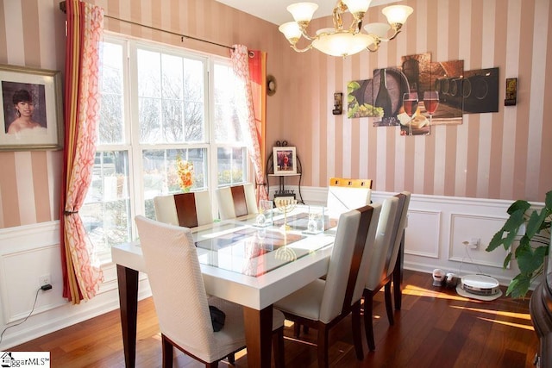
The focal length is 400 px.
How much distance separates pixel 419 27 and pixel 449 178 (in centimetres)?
158

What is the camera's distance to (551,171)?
3.56 m

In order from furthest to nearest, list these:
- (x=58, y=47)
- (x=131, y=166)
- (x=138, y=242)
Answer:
(x=131, y=166) > (x=58, y=47) > (x=138, y=242)

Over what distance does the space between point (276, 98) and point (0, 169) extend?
3104 mm

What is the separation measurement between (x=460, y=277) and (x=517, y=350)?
53.5 inches

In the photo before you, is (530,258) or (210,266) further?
(530,258)

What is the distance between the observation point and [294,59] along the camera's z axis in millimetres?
4957

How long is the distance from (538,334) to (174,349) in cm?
223

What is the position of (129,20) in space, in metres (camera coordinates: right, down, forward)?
(-1.21, -1.35, 3.32)

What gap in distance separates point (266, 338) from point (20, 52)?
97.7 inches

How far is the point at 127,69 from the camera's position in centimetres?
338

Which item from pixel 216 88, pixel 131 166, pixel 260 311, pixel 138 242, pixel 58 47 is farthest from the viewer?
pixel 216 88

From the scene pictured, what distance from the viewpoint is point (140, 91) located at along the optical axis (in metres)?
3.52

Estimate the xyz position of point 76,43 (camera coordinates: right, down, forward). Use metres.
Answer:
(-1.42, -1.00, 2.85)

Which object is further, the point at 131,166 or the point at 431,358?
the point at 131,166

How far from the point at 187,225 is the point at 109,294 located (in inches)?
40.7

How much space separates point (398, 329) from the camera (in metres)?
2.94

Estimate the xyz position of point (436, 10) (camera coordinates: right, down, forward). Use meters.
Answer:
(1.60, -1.72, 3.98)

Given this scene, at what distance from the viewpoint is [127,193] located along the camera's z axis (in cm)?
346

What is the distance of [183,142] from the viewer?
393 cm

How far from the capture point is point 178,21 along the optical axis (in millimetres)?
3719

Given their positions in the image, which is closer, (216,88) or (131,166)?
(131,166)

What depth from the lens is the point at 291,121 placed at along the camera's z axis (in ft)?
16.7
